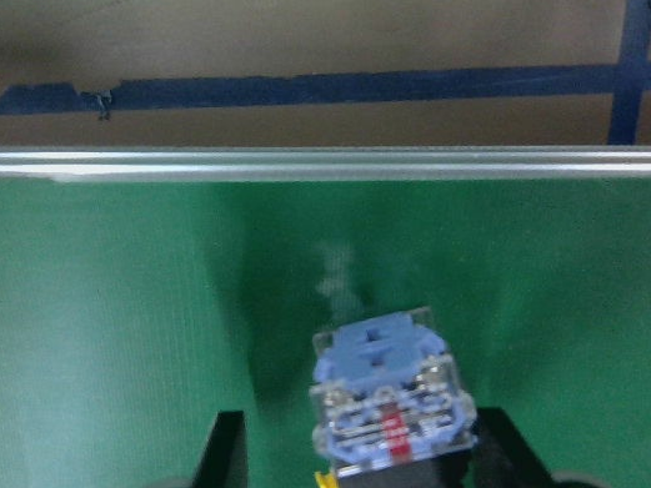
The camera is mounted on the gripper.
Q: Work out how far the surface at (290, 235) is from the camera's viewpoint. Answer in centimetres. Just the number.
A: 14.6
Q: Range to the surface at (179, 350)? Answer in centimetres. Just the number.
A: 15.7
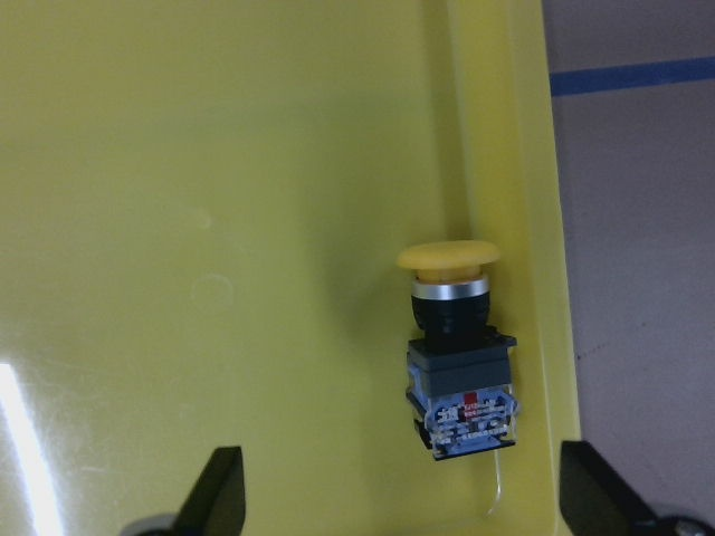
Q: Work out how far the surface at (459, 409) is from the camera's viewpoint. Answer in centimetres. Just the number.
A: 19.0
Q: Range to the surface at (257, 227)? Answer in centimetres. Just the number.
A: 20.2
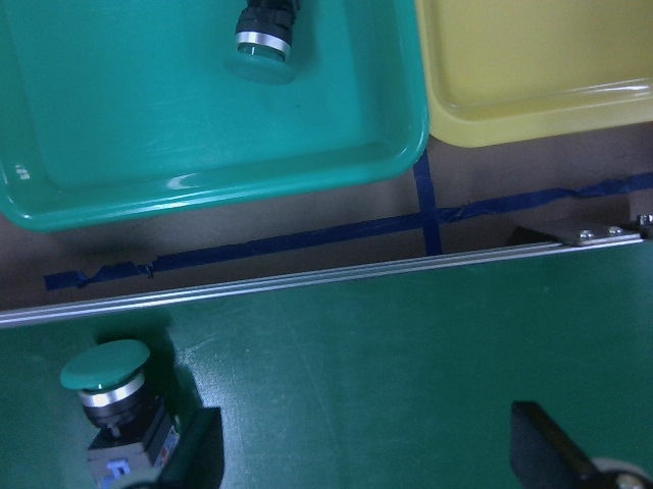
Q: Work out how far the surface at (4, 419) is from the camera's viewpoint. Answer in centimetres. Just the number.
A: 24.4
Q: Range to the surface at (447, 43)? Answer in centimetres. Just the number.
A: 27.5
